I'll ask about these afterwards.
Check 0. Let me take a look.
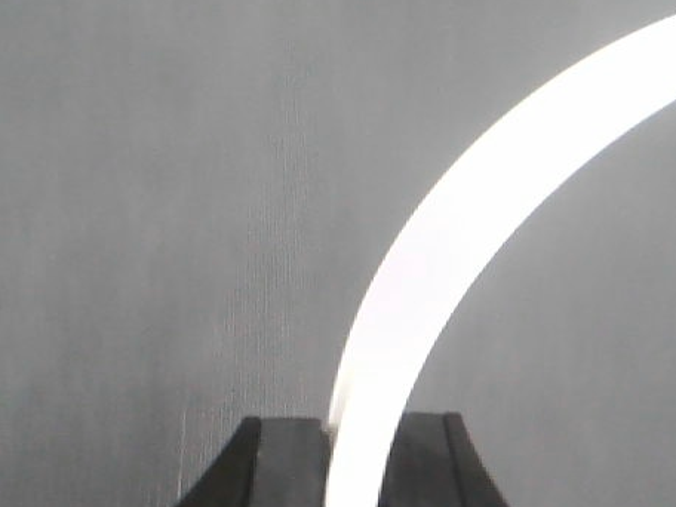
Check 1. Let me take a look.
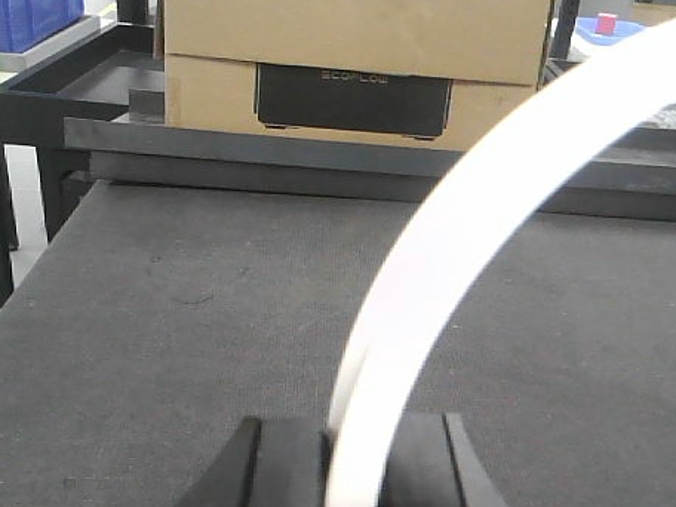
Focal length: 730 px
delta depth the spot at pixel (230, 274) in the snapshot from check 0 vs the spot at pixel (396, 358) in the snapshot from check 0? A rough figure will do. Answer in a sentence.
Relative to the spot at pixel (396, 358) in the snapshot from check 0, the spot at pixel (230, 274) in the snapshot from check 0 is further back by 36cm.
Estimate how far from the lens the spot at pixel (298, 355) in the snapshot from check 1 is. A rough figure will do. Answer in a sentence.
The spot at pixel (298, 355) in the snapshot from check 1 sits 65cm from the camera.
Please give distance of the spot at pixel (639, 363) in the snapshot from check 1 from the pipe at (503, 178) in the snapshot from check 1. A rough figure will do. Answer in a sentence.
The vector from the spot at pixel (639, 363) in the snapshot from check 1 to the pipe at (503, 178) in the snapshot from check 1 has a length of 65cm.
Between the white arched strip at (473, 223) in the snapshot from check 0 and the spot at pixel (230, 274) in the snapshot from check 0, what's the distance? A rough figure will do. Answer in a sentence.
The white arched strip at (473, 223) in the snapshot from check 0 and the spot at pixel (230, 274) in the snapshot from check 0 sit about 37cm from each other.
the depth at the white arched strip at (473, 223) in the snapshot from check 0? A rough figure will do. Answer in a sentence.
Seen from the camera, the white arched strip at (473, 223) in the snapshot from check 0 lies at a depth of 10cm.
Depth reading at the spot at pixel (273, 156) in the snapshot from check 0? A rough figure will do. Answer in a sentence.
The range from the camera to the spot at pixel (273, 156) in the snapshot from check 0 is 53cm.
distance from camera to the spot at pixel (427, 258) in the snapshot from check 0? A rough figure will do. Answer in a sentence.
The distance between the camera and the spot at pixel (427, 258) in the snapshot from check 0 comes out to 10cm.
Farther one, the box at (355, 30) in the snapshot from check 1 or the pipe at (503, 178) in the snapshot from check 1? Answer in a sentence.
As for the box at (355, 30) in the snapshot from check 1 and the pipe at (503, 178) in the snapshot from check 1, the farther away is the box.
